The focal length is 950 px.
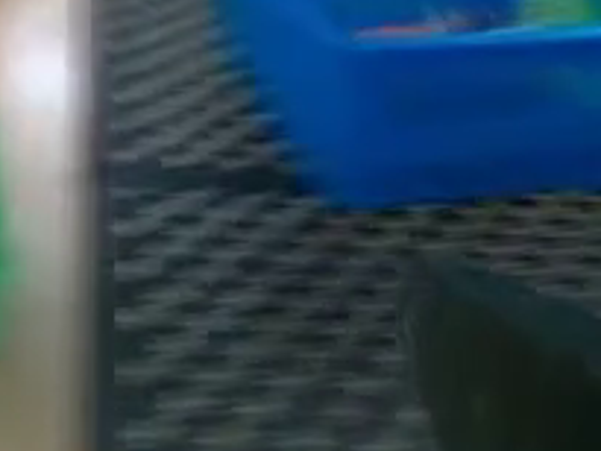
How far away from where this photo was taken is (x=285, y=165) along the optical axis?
27.8cm

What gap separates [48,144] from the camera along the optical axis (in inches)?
19.26

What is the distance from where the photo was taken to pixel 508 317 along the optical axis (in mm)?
94

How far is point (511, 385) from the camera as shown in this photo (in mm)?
94

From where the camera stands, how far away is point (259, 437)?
0.194 m

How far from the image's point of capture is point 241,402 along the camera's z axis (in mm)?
201

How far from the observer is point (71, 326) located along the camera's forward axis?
39.0cm

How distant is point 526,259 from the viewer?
0.873ft

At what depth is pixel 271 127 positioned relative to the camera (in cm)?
29.2

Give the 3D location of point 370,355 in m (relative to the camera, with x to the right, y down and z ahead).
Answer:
(0.014, 0.028, 0.221)
